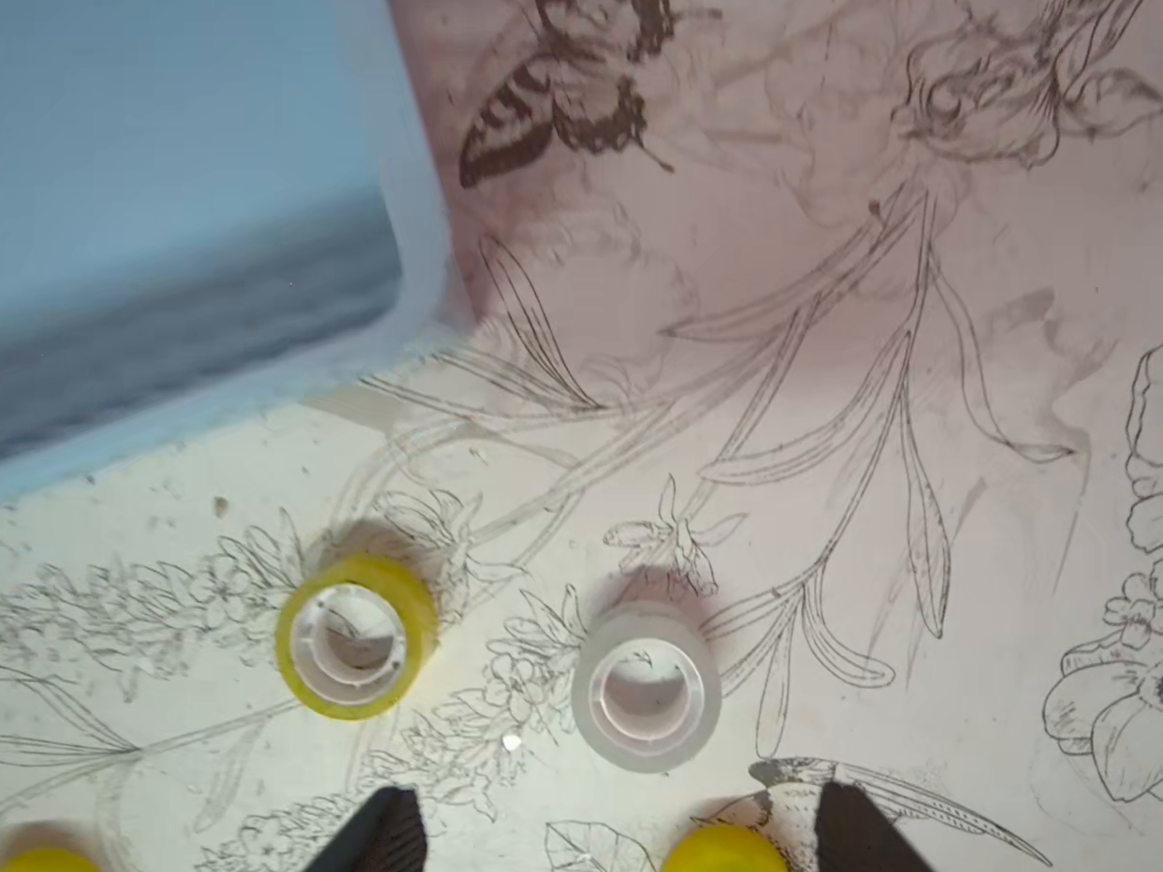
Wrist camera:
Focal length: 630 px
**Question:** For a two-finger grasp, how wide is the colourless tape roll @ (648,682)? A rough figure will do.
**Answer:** I'd put it at 2 inches.

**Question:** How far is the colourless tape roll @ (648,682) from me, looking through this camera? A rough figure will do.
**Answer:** I'd say 8 inches.

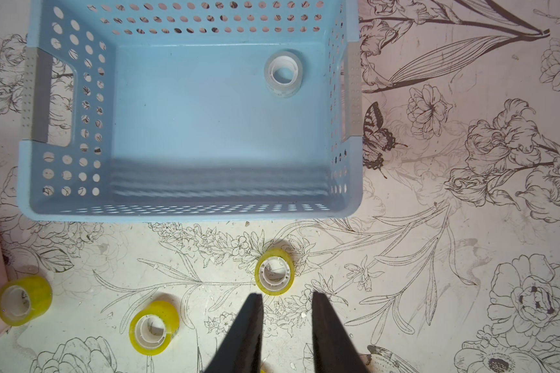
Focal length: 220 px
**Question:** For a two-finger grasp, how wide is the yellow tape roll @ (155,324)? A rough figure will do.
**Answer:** I'd put it at 2 inches.

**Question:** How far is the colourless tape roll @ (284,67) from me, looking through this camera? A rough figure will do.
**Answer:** I'd say 11 inches.

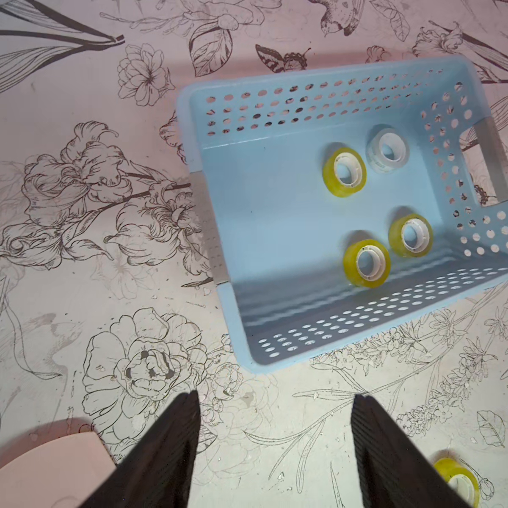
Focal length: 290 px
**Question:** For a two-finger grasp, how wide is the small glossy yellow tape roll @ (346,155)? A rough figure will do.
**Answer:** I'd put it at 2 inches.

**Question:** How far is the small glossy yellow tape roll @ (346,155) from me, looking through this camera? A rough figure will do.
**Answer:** I'd say 12 inches.

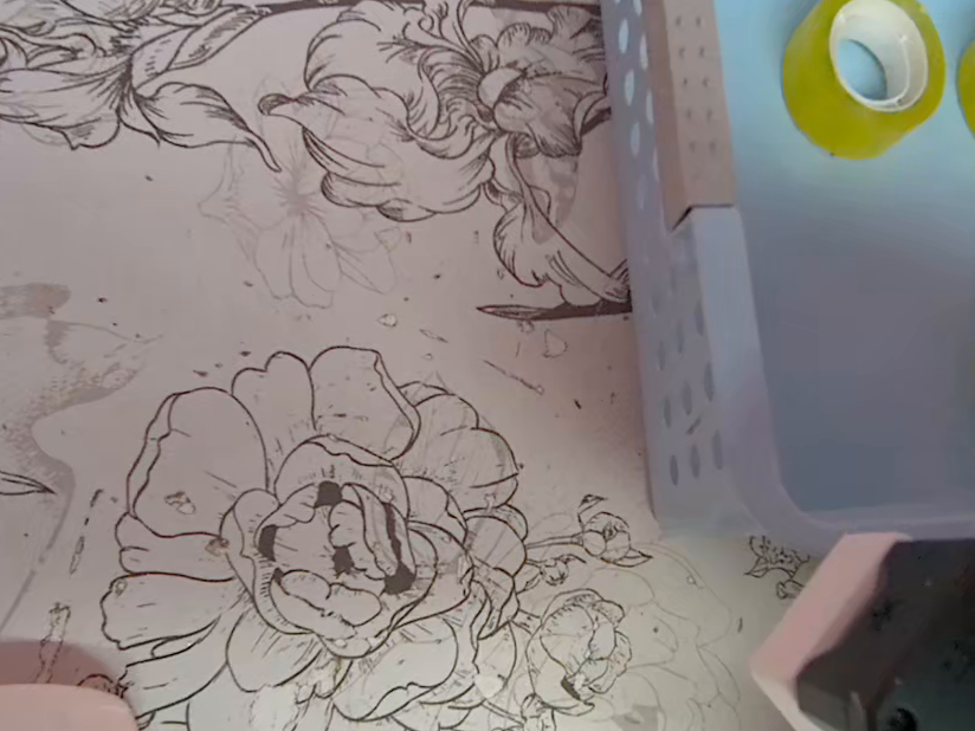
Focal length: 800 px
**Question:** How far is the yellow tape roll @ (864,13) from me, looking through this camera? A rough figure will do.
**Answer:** I'd say 10 inches.

